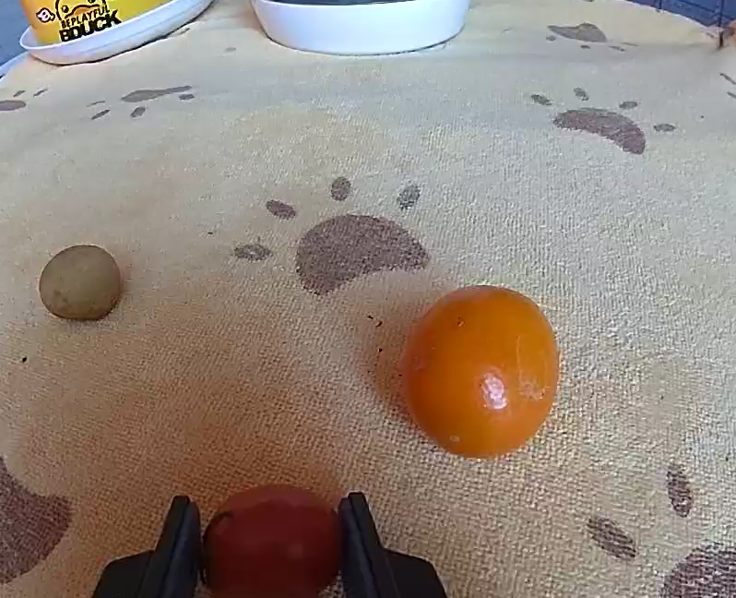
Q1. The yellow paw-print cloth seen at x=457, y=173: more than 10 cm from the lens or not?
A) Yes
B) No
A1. A) Yes

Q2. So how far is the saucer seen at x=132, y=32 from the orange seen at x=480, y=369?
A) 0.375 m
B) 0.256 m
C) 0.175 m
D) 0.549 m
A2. A) 0.375 m

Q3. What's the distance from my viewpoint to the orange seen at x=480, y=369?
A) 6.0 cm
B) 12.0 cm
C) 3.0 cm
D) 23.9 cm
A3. B) 12.0 cm

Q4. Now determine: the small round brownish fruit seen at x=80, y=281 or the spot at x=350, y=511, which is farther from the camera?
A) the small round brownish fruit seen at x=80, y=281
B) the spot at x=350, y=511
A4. A) the small round brownish fruit seen at x=80, y=281

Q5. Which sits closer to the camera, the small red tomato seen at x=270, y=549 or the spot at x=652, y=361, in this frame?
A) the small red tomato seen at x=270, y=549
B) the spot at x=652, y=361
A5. A) the small red tomato seen at x=270, y=549

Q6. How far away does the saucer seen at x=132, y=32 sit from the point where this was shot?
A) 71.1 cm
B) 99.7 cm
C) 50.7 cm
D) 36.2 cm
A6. D) 36.2 cm

